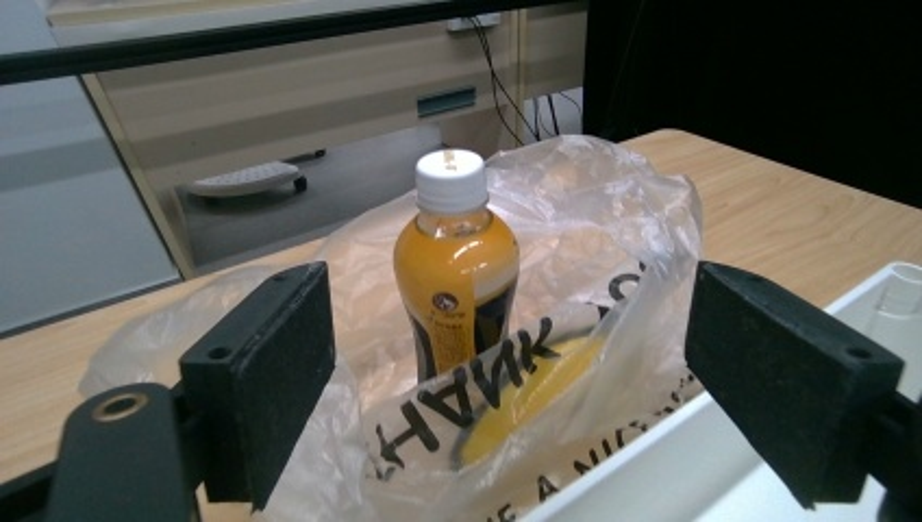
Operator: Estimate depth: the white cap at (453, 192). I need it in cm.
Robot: The depth is 19.3cm.
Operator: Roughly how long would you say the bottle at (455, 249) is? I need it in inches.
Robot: 3.7in or so.
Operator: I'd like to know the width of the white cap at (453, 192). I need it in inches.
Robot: Approximately 1.1in.
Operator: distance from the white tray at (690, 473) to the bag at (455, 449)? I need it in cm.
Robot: 10.5cm
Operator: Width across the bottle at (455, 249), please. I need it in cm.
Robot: 5.5cm or so.
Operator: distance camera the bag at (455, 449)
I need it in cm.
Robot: Roughly 21.1cm from the viewpoint.
